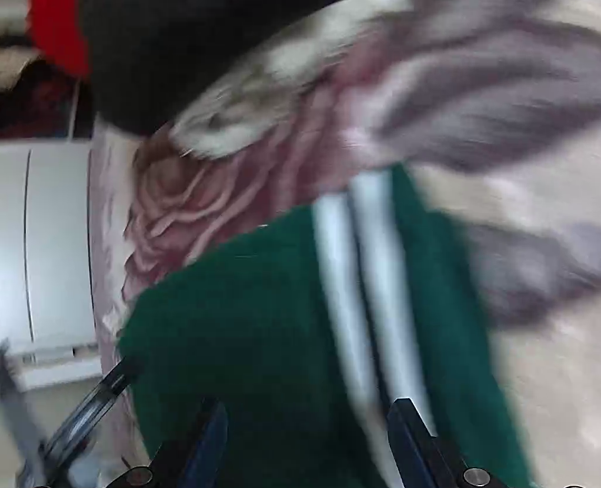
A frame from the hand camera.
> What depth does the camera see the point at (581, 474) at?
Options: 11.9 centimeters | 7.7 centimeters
11.9 centimeters
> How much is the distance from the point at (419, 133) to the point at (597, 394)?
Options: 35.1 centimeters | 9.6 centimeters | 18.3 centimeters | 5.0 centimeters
18.3 centimeters
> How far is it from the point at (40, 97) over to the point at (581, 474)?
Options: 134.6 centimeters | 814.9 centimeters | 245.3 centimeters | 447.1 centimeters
245.3 centimeters
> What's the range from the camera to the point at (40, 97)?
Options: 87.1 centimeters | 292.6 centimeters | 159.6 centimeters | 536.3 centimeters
159.6 centimeters
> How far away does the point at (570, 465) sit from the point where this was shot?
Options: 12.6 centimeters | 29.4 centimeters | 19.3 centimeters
12.6 centimeters
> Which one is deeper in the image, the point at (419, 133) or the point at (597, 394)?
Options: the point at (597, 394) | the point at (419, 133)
the point at (419, 133)
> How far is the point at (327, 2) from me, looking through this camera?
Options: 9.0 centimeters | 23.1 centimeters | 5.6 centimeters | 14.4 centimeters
23.1 centimeters
